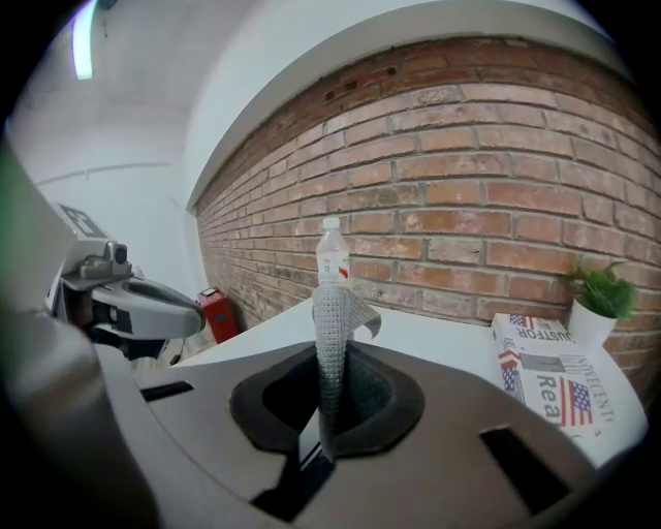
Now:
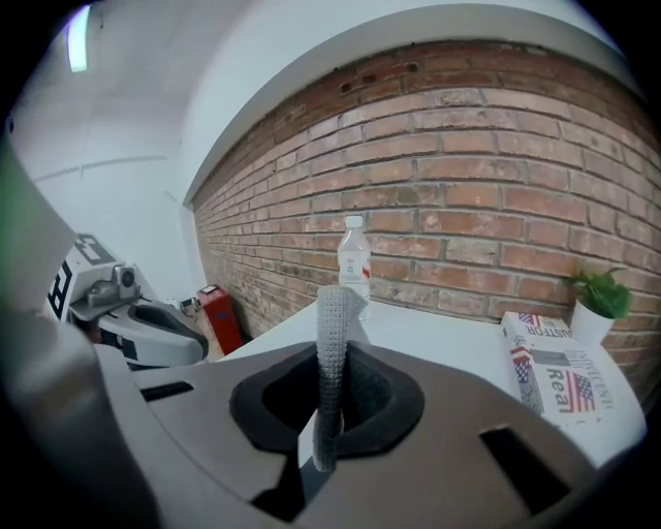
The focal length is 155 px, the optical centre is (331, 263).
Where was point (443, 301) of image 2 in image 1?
[428, 302]
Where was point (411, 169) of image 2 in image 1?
[390, 171]
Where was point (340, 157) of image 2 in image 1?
[325, 163]
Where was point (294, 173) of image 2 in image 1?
[285, 179]
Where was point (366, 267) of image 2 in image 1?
[343, 267]
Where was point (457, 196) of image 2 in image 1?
[436, 194]
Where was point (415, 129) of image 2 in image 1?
[394, 131]
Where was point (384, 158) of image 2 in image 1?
[365, 161]
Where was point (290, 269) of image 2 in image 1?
[283, 271]
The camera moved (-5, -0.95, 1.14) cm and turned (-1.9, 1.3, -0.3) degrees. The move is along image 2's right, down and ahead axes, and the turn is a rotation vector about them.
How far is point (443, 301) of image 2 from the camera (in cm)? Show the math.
In image 1: (428, 302)
Lens distortion: too large to triangulate
Estimated depth ~ 31.8 cm
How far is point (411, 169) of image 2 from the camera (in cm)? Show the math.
In image 1: (390, 171)
Lens distortion: too large to triangulate
Estimated depth ~ 29.6 cm
